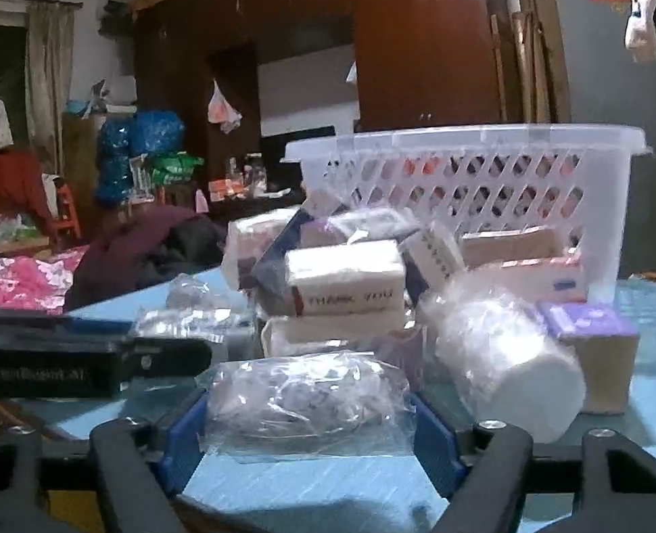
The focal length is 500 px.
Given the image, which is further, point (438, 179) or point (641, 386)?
point (438, 179)

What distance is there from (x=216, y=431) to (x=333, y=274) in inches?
3.57

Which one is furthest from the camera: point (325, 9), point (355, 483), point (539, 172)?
point (325, 9)

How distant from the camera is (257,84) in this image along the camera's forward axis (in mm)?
3576

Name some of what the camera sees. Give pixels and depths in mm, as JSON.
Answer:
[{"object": "crinkled bag", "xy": [311, 404], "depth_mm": 119}, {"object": "wardrobe", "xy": [419, 32], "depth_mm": 2383}, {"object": "wrapped roll", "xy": [507, 363], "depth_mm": 150}]

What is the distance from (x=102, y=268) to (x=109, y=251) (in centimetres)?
5.8

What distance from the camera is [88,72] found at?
351.4 centimetres

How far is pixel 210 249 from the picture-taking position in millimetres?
1323

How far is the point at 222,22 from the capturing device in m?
3.03

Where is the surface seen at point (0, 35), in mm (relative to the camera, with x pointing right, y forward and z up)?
(-2449, 2916, 1760)

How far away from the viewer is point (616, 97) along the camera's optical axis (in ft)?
7.23

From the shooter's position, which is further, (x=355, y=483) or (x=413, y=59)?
(x=413, y=59)

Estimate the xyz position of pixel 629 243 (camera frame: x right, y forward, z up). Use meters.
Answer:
(1.578, 2.297, 0.128)

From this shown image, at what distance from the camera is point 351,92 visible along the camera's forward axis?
319.6cm

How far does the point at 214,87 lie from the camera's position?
3.23m

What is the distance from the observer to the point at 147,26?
340.8cm

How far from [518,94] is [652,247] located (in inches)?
42.38

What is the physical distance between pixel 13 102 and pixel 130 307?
3623mm
